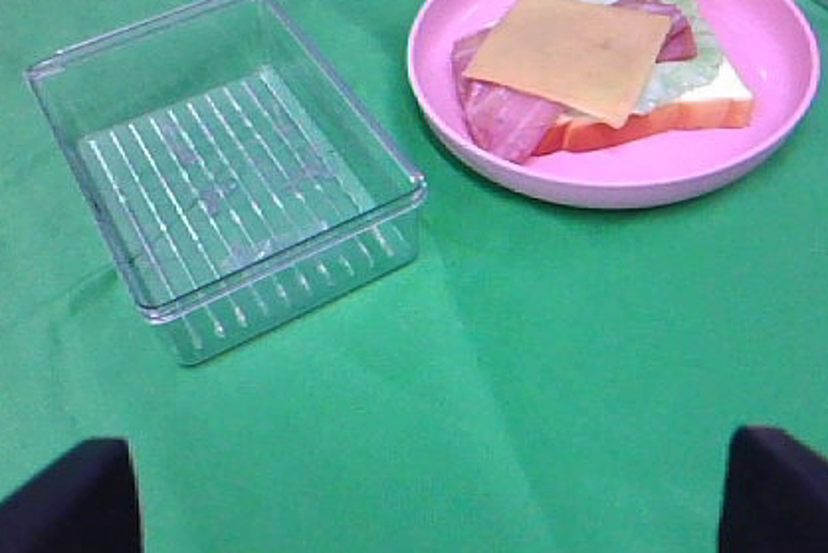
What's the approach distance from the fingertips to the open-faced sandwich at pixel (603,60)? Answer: 15.8 in
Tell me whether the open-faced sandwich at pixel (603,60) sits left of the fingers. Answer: no
